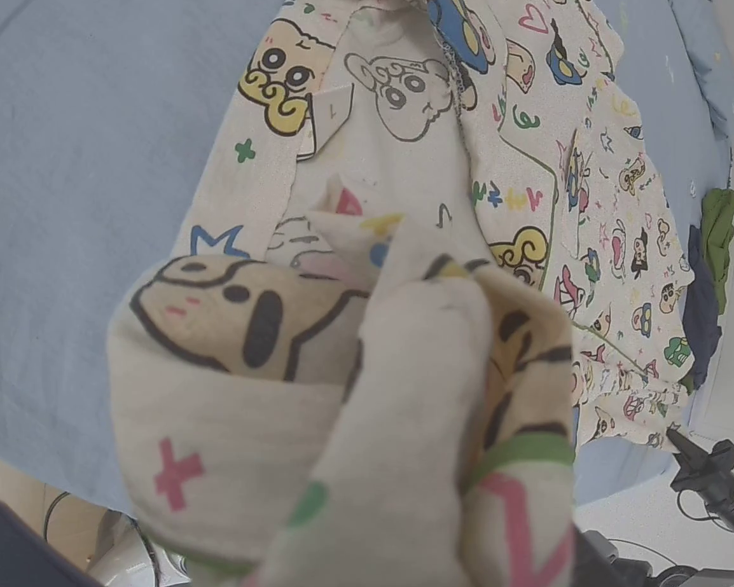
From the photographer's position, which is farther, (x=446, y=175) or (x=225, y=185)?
(x=446, y=175)

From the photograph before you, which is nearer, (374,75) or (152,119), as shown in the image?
(152,119)

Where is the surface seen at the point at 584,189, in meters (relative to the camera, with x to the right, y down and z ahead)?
(0.158, -0.074, 0.199)

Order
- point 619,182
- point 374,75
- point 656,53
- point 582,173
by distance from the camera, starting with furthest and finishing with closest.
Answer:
point 656,53 > point 619,182 > point 582,173 > point 374,75

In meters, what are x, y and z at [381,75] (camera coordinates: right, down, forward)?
(0.002, -0.090, 0.120)

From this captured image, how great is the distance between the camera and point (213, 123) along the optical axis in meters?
0.11

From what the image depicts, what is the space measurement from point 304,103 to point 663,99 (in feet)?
1.71

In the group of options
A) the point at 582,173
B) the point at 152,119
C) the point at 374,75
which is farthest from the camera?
the point at 582,173

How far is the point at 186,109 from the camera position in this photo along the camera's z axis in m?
0.10

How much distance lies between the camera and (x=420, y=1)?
0.368 feet

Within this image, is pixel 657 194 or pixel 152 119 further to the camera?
pixel 657 194

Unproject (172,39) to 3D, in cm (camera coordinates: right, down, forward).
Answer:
(-7.7, -8.7, 9.3)

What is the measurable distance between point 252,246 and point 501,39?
155 mm

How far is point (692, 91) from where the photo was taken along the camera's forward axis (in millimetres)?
388

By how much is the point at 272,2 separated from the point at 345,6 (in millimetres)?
33

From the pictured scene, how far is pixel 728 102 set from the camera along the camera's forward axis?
0.42 meters

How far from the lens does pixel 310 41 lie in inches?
4.45

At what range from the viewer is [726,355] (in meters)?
0.58

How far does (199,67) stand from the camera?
0.329ft

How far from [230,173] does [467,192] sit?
0.10m

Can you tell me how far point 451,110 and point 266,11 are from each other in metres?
0.09

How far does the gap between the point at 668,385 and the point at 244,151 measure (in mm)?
526

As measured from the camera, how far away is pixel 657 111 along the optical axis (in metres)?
0.28
